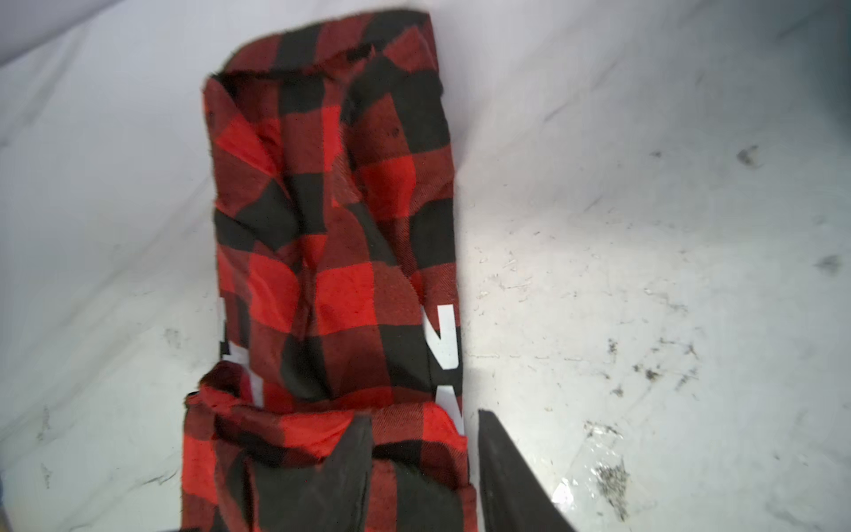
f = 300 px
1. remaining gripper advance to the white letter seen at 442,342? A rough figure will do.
Roughly 8 cm.
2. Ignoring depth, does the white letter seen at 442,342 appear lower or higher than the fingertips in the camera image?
The white letter seen at 442,342 is higher in the camera image.
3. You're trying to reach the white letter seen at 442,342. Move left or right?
Right, that's it.
